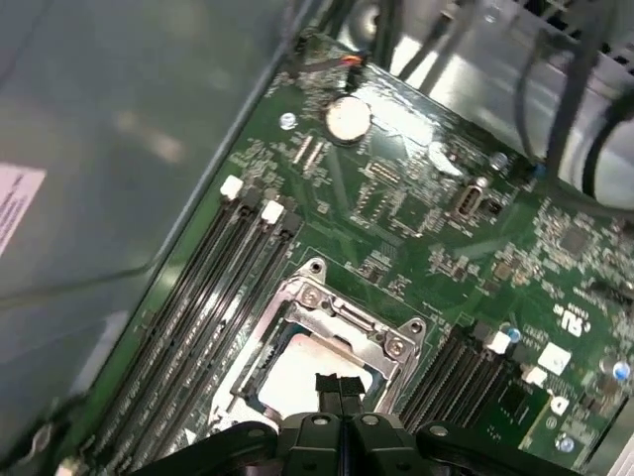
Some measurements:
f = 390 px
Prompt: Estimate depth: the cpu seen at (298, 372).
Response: About 7.2 inches from the camera.

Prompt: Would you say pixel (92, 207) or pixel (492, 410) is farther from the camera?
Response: Pixel (492, 410) is further away.

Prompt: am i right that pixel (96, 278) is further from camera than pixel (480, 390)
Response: No

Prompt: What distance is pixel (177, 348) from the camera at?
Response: Depth: 7.4 inches.

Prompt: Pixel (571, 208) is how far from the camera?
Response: I'd say 7.4 inches.

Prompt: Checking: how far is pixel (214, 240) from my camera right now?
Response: About 7.3 inches.

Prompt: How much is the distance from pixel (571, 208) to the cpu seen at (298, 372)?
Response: It comes to 6.0 inches.

